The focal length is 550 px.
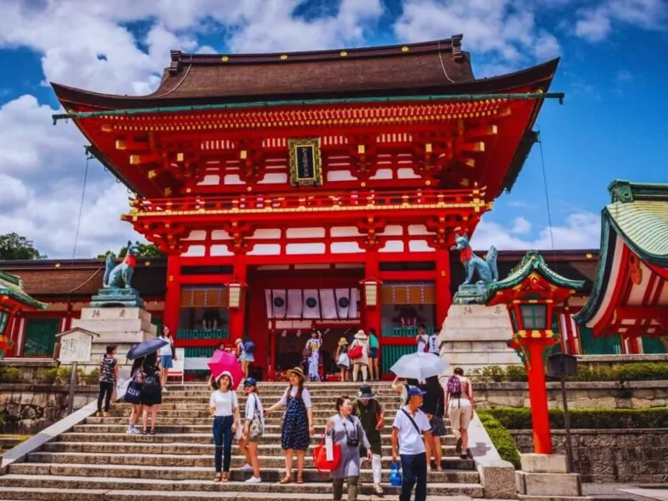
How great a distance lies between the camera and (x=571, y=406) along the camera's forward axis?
13.2m

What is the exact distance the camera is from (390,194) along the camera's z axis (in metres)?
19.1

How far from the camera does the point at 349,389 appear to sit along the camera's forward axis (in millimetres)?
13583

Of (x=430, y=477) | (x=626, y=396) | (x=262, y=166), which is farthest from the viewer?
(x=262, y=166)

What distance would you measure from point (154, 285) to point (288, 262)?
5704 millimetres

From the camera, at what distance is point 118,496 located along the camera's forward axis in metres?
8.49

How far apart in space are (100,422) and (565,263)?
1781 cm

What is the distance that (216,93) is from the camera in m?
21.4

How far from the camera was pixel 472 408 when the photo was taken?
1058 centimetres

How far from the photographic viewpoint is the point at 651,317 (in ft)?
33.4

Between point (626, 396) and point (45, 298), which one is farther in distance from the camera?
point (45, 298)

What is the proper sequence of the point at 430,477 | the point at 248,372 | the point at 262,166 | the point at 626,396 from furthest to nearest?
the point at 262,166 → the point at 248,372 → the point at 626,396 → the point at 430,477

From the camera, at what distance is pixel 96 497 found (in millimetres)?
8451

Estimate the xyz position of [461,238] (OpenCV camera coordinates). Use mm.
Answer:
(3857, -359, 16874)

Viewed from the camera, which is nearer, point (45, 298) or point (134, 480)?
point (134, 480)

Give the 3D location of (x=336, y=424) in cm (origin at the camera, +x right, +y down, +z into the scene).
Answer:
(3, 235, 744)

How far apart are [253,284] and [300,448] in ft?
43.2

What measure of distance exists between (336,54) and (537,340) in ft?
64.7

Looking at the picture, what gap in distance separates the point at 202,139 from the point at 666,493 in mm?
16501

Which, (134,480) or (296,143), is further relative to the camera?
(296,143)

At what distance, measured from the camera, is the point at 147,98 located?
19087mm

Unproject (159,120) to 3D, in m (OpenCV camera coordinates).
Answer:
(-5.95, -4.44, 18.61)

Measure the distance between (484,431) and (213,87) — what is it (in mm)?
18884
